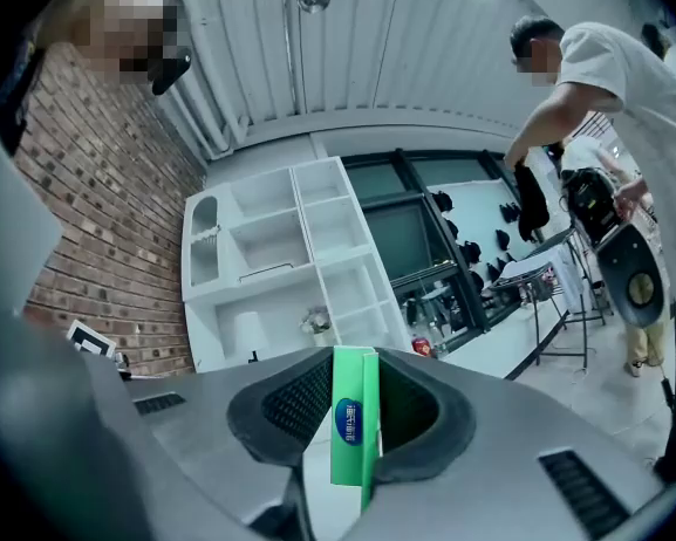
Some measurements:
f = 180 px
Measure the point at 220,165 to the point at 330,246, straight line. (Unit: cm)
~146.6 cm
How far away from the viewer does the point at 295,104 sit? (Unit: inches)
~53.4 in
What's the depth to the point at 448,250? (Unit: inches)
~57.5 in
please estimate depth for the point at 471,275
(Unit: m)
~1.416 m
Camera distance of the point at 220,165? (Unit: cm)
~143.9 cm
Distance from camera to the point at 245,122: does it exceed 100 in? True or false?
false
